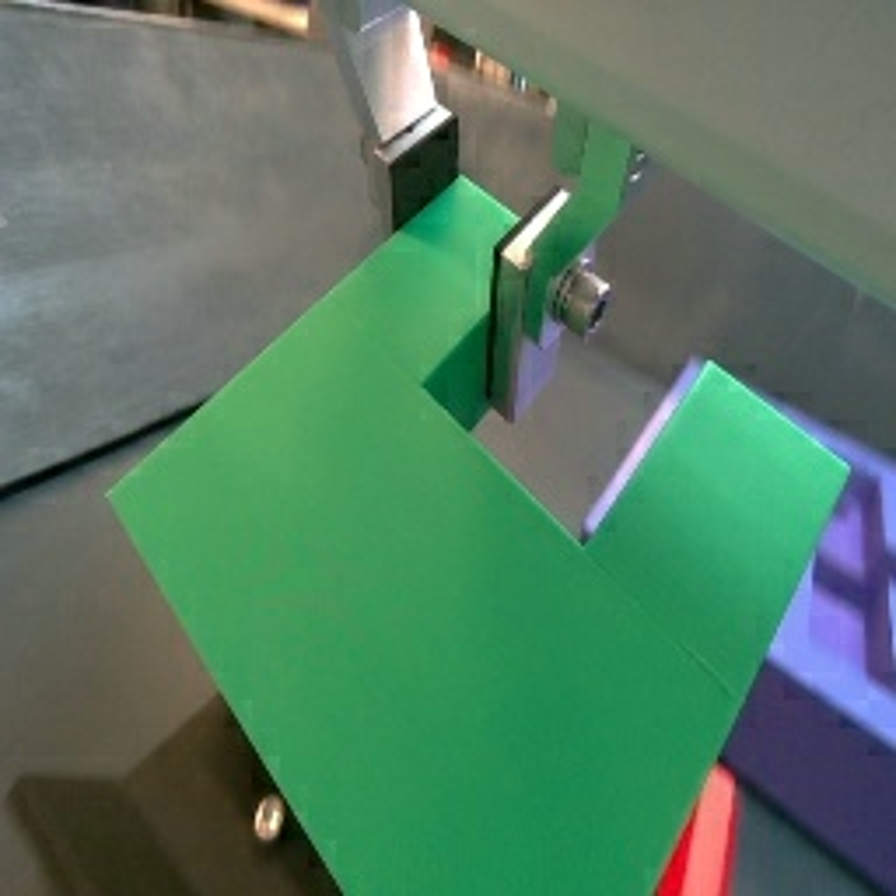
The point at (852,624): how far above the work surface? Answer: 33 millimetres.
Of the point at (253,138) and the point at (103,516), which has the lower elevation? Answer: The point at (103,516).
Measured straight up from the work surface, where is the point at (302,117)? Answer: 110 millimetres.
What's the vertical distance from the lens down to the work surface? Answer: 198 millimetres.
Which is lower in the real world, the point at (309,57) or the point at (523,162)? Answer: The point at (523,162).
